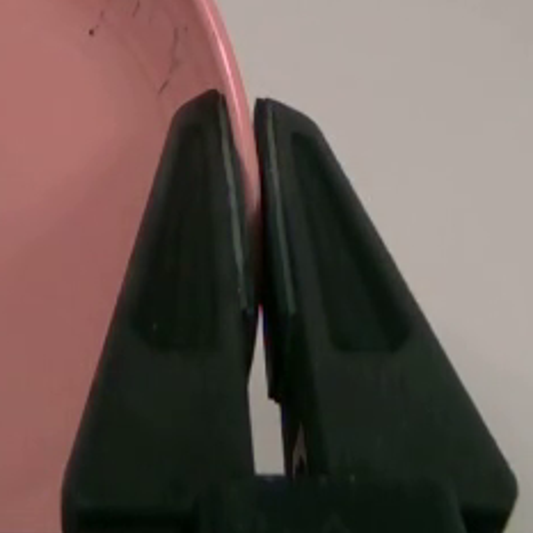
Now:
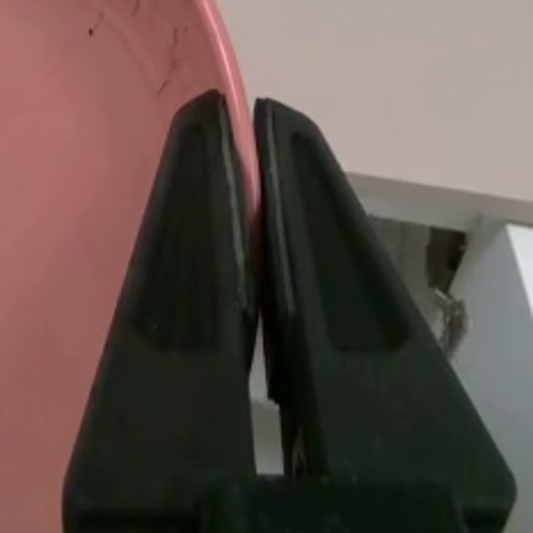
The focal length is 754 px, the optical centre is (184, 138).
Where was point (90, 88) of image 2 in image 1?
moved
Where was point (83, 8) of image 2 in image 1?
moved
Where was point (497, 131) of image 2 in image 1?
out of view
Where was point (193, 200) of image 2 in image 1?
on the gripper
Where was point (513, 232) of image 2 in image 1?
out of view
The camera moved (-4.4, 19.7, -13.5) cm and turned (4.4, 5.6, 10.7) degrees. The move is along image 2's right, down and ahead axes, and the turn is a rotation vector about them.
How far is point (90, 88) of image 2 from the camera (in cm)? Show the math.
In image 1: it moved, so can't triangulate
Depth by eye ≈ 16.1 cm
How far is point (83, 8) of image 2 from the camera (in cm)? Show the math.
In image 1: it moved, so can't triangulate
Depth by eye ≈ 16.3 cm
